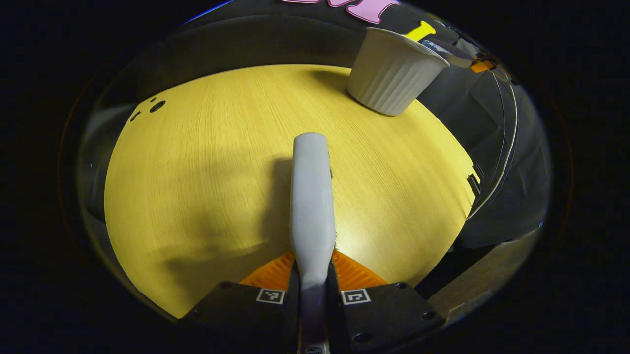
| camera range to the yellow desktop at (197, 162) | 19 cm |
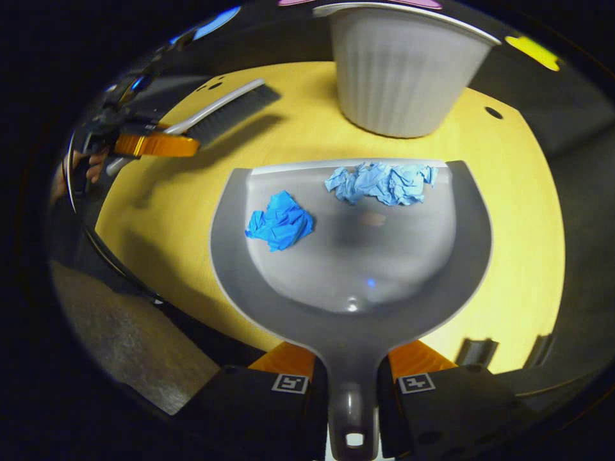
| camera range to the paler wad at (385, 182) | 16 cm |
